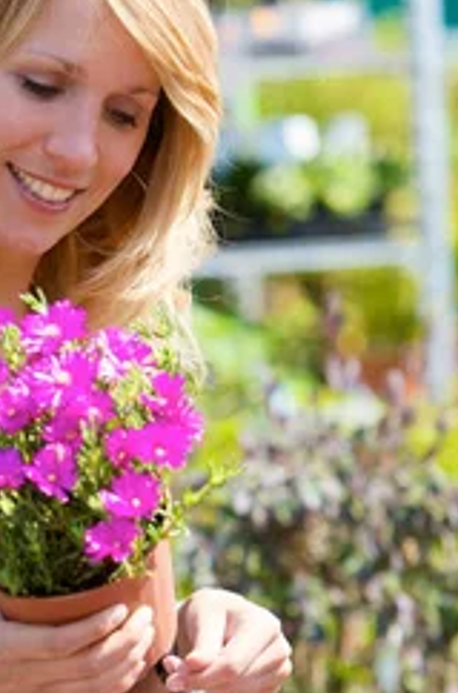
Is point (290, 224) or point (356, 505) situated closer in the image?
point (356, 505)

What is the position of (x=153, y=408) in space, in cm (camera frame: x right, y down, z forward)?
(-4, 3, 146)

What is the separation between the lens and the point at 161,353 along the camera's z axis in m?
1.50

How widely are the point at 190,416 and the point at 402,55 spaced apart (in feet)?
16.6

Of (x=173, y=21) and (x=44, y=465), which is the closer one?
(x=44, y=465)

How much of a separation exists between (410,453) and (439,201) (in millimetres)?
2529

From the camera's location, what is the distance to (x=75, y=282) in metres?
1.96

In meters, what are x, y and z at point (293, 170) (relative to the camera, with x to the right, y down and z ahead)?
(0.16, -0.43, 6.45)

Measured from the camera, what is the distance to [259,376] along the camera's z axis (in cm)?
436

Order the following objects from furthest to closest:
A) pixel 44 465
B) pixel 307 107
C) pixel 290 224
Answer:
pixel 307 107, pixel 290 224, pixel 44 465

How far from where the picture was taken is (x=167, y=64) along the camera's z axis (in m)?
1.82

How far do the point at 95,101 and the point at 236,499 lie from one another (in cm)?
190

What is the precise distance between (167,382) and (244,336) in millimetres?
4926

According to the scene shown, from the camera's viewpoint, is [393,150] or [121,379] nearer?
[121,379]

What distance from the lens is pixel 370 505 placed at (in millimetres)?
3694

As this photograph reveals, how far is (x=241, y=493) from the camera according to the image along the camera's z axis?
366 cm

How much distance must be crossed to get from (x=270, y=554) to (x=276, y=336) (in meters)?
2.98

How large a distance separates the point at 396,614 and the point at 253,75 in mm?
2905

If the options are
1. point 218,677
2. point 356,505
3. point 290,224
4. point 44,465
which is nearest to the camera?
point 44,465

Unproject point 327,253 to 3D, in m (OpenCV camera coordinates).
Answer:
(0.24, -0.22, 6.41)

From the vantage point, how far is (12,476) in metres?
1.44

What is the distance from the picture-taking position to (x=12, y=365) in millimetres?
1483

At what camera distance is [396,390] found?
383 centimetres
